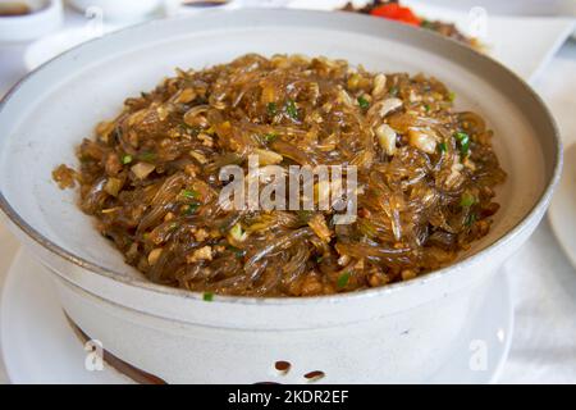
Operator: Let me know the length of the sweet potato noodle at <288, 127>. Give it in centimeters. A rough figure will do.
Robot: About 18 centimeters.
